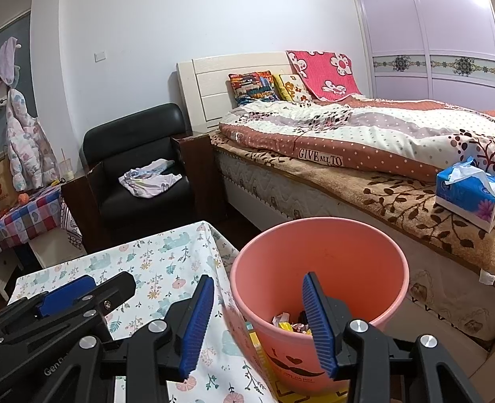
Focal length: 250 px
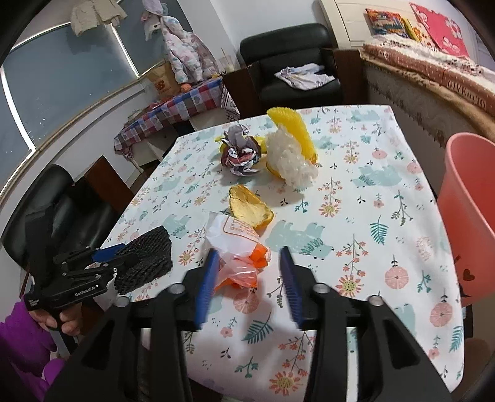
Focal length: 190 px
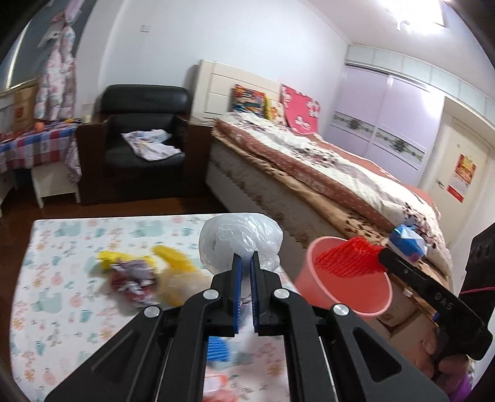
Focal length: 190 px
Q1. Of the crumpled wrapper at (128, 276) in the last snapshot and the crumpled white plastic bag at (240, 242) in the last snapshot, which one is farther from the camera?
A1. crumpled wrapper

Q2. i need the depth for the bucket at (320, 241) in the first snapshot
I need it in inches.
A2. 14.9

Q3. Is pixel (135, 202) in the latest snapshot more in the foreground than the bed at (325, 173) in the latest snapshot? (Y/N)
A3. N

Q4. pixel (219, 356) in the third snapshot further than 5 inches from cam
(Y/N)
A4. Y

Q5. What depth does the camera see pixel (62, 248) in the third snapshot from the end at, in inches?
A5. 46.3

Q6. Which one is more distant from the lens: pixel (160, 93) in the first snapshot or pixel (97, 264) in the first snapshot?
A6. pixel (160, 93) in the first snapshot

